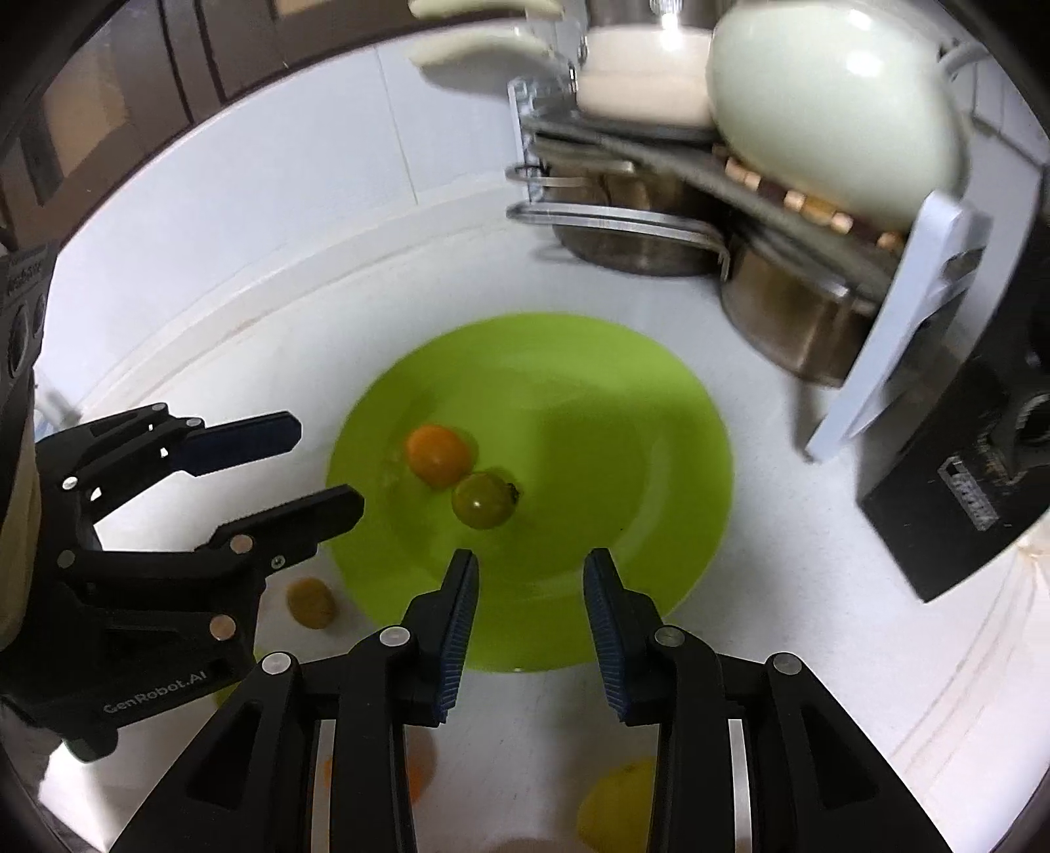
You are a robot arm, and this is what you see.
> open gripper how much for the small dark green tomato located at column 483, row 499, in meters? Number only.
0.030
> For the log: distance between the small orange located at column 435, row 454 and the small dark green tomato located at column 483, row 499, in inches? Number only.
1.4
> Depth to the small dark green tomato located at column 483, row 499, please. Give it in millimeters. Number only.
186
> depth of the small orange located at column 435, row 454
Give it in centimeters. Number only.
20.1
